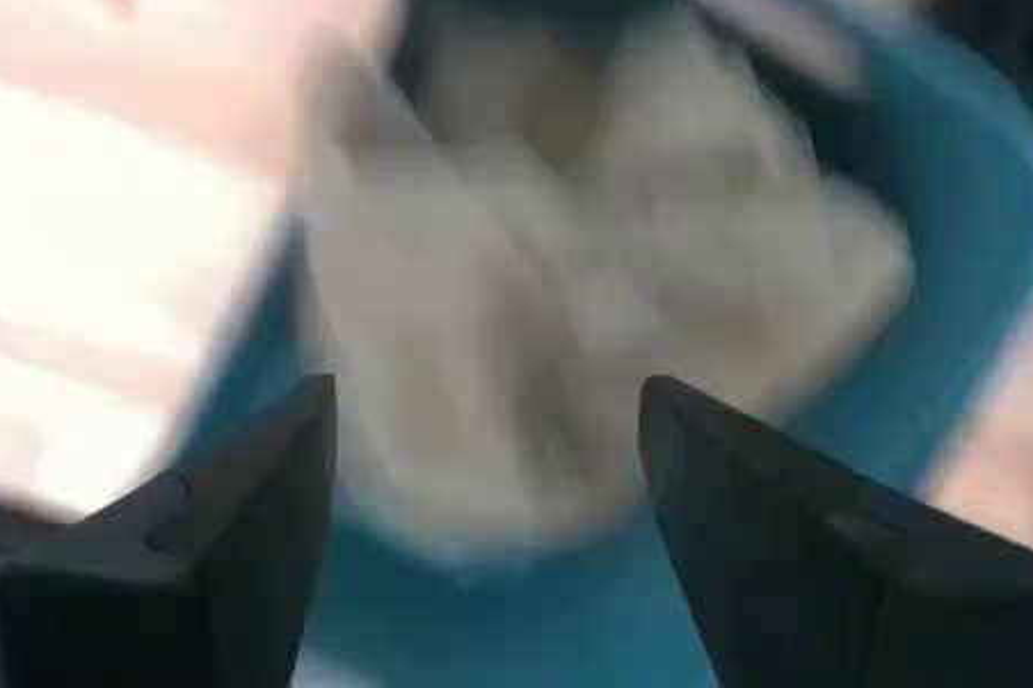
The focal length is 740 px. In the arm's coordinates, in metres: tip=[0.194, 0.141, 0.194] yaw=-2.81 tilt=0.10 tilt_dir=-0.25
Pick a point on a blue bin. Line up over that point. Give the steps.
Blue bin: pixel (577, 620)
Where the gripper would land: (500, 243)
Error right in the image ~ 0.034 m
Error up in the image ~ -0.158 m
Image right, in the arm's axes = (cos(yaw), sin(yaw)) = (cos(-2.81), sin(-2.81)) = (-0.946, -0.326)
Image up, in the arm's axes = (-sin(yaw), cos(yaw)) = (0.326, -0.946)
Move = error right * image right + error up * image up = 0.034 * (-0.946, -0.326) + (-0.158) * (0.326, -0.946) = (-0.084, 0.138) m
Target = tip + move = (0.194, 0.141) + (-0.084, 0.138) = (0.110, 0.279) m
Distance to move = sqrt((-0.084)**2 + 0.138**2) = 0.162 m
Already lined up (within 0.02 m)? 0.162 >= 0.02, so no
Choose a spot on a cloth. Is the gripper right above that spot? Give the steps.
Cloth: pixel (597, 243)
Where the gripper would land: (500, 243)
Error right in the image ~ 0.026 m
Error up in the image ~ -0.001 m
Image right, in the arm's axes = (cos(yaw), sin(yaw)) = (cos(-2.81), sin(-2.81)) = (-0.946, -0.326)
Image up, in the arm's axes = (-sin(yaw), cos(yaw)) = (0.326, -0.946)
Move = error right * image right + error up * image up = 0.026 * (-0.946, -0.326) + (-0.001) * (0.326, -0.946) = (-0.025, -0.008) m
Target = tip + move = (0.194, 0.141) + (-0.025, -0.008) = (0.169, 0.133) m
Distance to move = sqrt((-0.025)**2 + (-0.008)**2) = 0.026 m
Lined up (within 0.02 m)? 0.026 >= 0.02, so no
